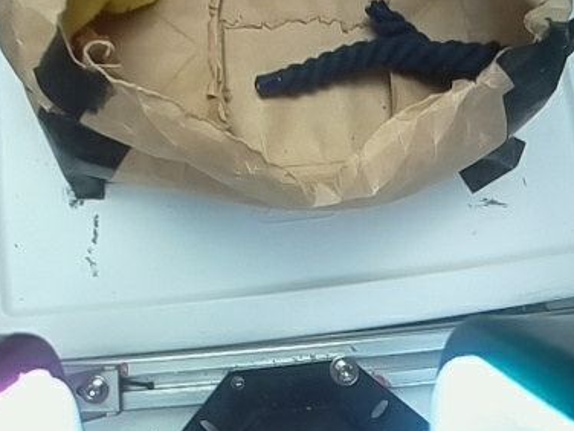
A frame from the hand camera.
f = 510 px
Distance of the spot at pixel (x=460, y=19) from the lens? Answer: Estimated at 305 mm.
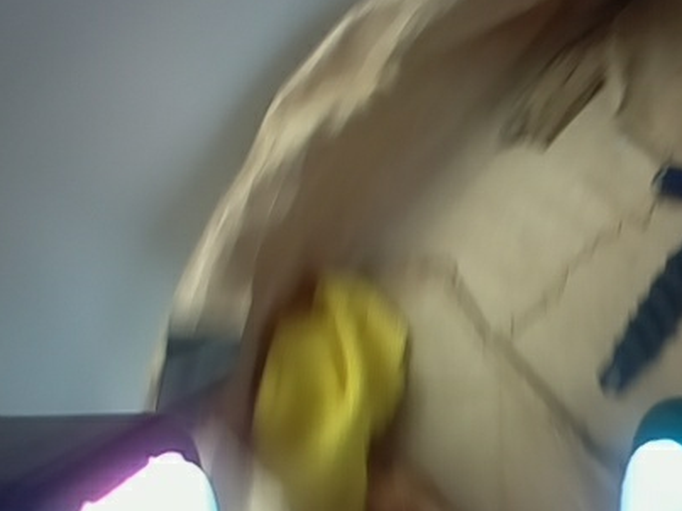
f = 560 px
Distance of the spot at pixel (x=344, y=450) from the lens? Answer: Estimated at 216 mm.
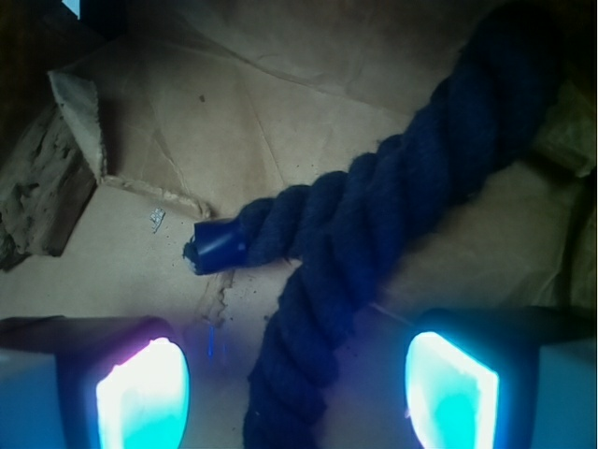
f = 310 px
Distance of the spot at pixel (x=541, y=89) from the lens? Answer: Estimated at 48 mm.
